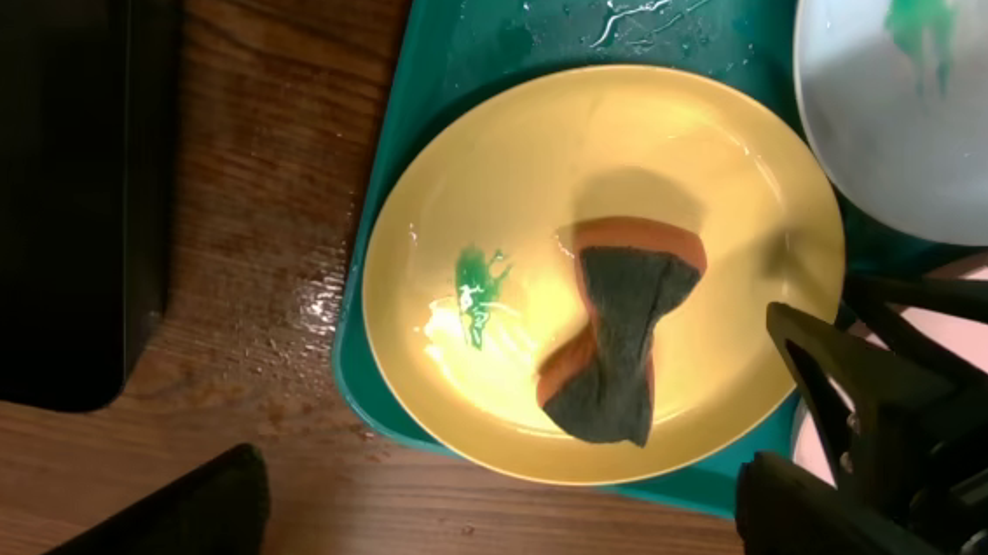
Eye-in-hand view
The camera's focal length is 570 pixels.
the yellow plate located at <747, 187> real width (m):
0.187
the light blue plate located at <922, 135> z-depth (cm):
21.3
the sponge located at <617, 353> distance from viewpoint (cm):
21.8
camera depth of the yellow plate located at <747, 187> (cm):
21.9
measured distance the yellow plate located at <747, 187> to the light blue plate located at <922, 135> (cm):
6.8
